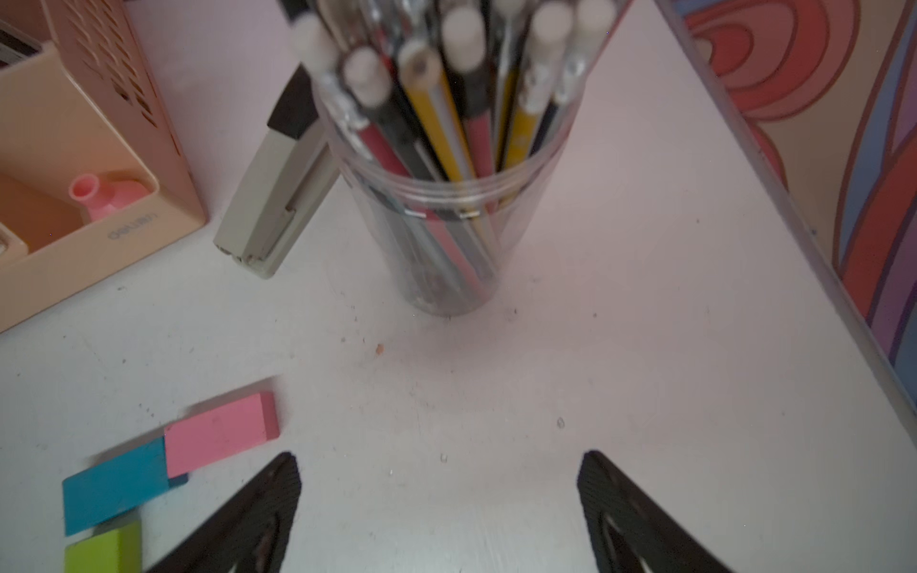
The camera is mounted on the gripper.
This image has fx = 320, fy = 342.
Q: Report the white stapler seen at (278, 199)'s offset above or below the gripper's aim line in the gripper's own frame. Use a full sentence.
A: The up/down offset of the white stapler seen at (278, 199) from the tool axis, in the tool frame, is 4.0 cm up.
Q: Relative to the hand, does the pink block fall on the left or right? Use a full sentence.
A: To bring the tool in line with the pink block, nudge it left.
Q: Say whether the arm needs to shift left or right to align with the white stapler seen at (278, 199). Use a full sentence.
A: To reach the white stapler, the hand has to go left.
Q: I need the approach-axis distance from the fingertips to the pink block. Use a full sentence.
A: Ignoring sideways offset, the pink block is ahead of the fingertips along the gripper's axis by 7.3 cm.
